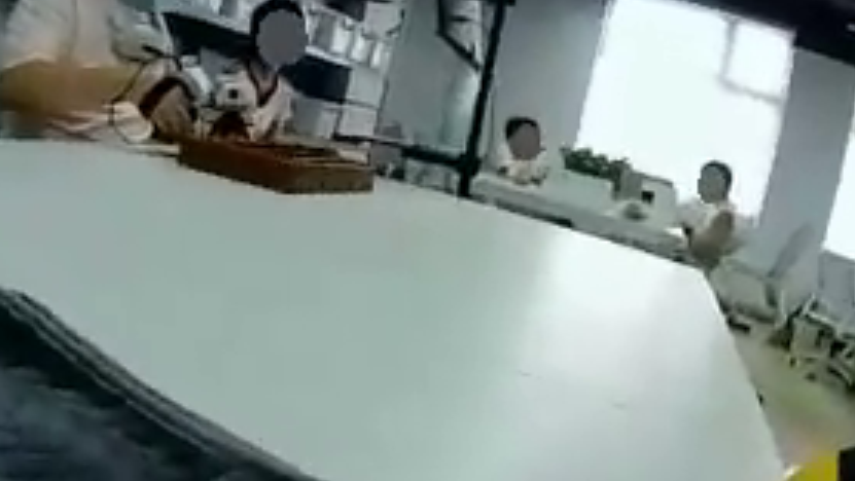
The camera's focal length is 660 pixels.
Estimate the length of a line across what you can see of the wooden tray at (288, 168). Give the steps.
Real span ≈ 38.4 cm
Edge pixels: (179, 160), (373, 175)
Span in pixels = √((373 - 179)² + (175 - 160)²) = 195 px
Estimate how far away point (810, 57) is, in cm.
457.0
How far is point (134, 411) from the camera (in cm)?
25.0
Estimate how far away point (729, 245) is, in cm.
389.8
